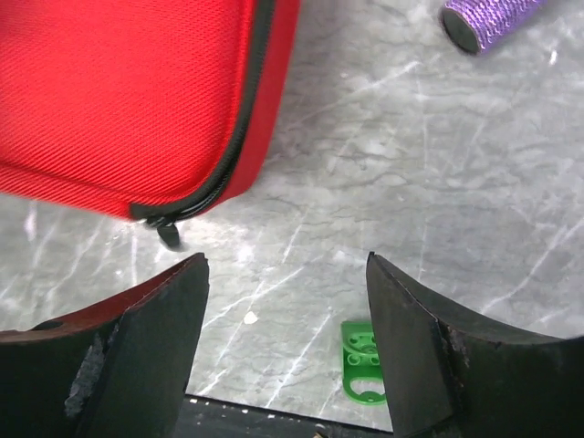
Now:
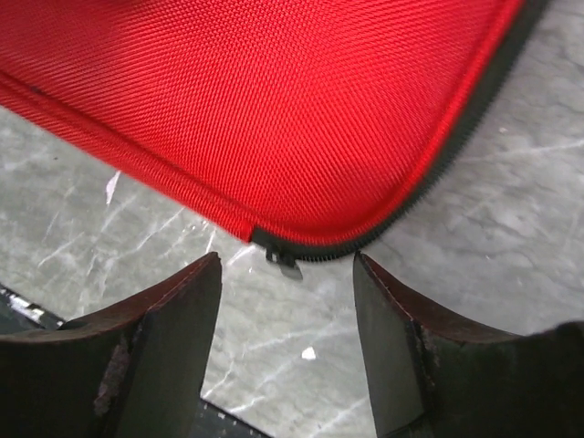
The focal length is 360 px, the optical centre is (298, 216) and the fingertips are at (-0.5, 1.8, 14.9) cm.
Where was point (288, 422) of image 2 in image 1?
[253, 386]
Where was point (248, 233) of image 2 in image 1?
[127, 211]
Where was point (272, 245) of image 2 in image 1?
[149, 215]
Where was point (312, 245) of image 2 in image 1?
[177, 202]
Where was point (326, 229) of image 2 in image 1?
[185, 185]
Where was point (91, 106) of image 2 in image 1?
out of view
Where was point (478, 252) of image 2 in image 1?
[359, 183]
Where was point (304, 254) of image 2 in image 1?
[176, 210]
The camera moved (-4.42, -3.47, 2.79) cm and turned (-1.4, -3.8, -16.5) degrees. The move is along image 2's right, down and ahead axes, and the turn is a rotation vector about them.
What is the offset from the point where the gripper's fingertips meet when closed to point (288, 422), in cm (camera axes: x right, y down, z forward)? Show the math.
In image 1: (253, 386)
Lens distortion: small
Without the rotation = (253, 386) rotated by (1.4, 3.8, 16.5) degrees = (233, 358)
Disparity in y = 358 − 422 = -64 px
Pixels from centre = 358 − 216 = 142 px
Depth = (focal length × move down − pixels from centre × move ahead) / disparity = (360 × (-3.47) − 142 × 2.79) / (-64) = (-1249.2 − 396.18) / (-64) = -1645.38 / (-64) = 25.7 cm
Right of the camera = (x − centre x) × depth / focal length = (288 − 298) × 25.7 / 360 = -0.7 cm
Down from the camera = (y − centre y) × depth / focal length = (422 − 216) × 25.7 / 360 = 14.7 cm
Offset = (right, down, depth) − fingertips = (-0.7, 14.7, 25.7) − (-0.5, 1.8, 14.9) = (-0.2, 12.9, 10.8) cm
Between the fingers? no
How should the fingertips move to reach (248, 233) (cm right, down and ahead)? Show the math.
In image 1: (127, 211)
Lens distortion: small
Without the rotation = (127, 211) rotated by (1.4, 3.8, 16.5) degrees = (164, 159)
Disparity in x = 164 − 248 = -84 px
Pixels from centre = 164 − 298 = -134 px
Depth = (focal length × move right − pixels from centre × move ahead) / disparity = (360 × (-4.42) − (-134) × 2.79) / (-84) = (-1591.2 − (-373.86)) / (-84) = -1217.34 / (-84) = 14.5 cm
Right of the camera = (x − centre x) × depth / focal length = (248 − 298) × 14.5 / 360 = -2.0 cm
Down from the camera = (y − centre y) × depth / focal length = (233 − 216) × 14.5 / 360 = 0.7 cm
Offset = (right, down, depth) − fingertips = (-2.0, 0.7, 14.5) − (-0.5, 1.8, 14.9) = (-1.5, -1.1, -0.4) cm
Between the fingers? maybe
